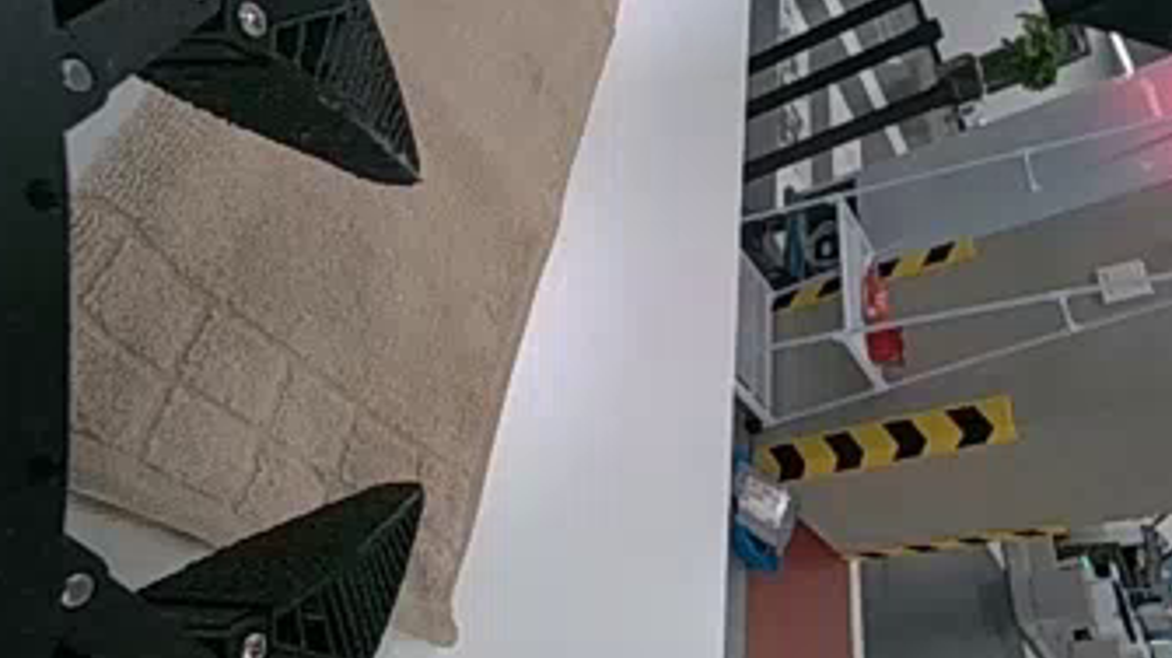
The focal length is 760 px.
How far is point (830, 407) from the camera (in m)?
2.360
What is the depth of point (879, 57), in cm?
250.4
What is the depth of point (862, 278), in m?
2.294
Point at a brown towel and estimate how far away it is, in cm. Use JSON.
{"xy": [302, 299], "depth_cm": 25.3}
